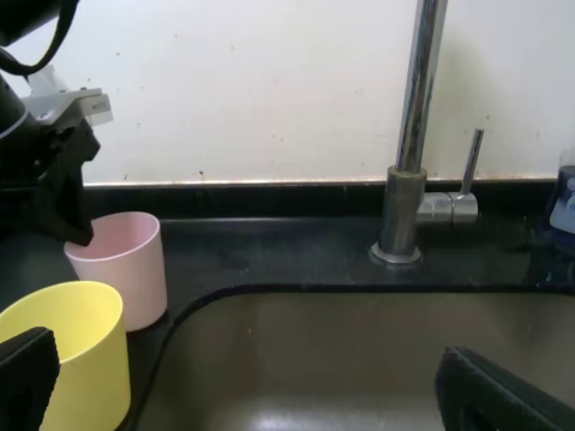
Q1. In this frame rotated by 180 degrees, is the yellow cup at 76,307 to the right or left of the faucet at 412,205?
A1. right

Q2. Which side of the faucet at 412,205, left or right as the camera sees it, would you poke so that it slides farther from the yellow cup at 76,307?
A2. left

